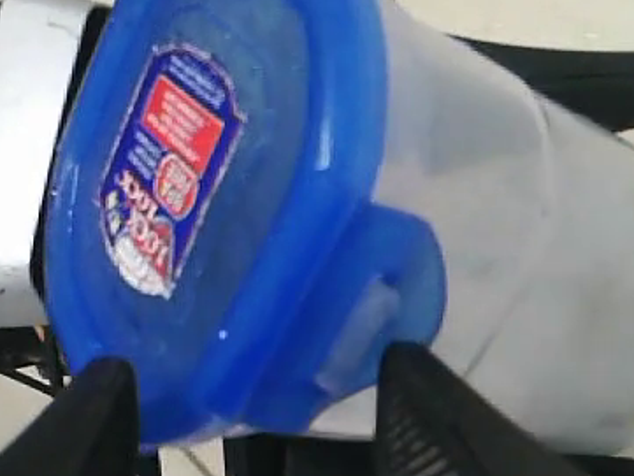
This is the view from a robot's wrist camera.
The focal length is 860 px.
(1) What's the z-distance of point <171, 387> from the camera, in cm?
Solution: About 12.8 centimetres.
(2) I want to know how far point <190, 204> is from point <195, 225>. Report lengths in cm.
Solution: About 0.3 centimetres.
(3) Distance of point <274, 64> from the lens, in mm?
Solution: About 123 millimetres.
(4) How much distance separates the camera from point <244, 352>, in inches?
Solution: About 4.7 inches.
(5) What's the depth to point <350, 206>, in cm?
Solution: About 11.6 centimetres.
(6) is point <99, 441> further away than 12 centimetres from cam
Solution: No.
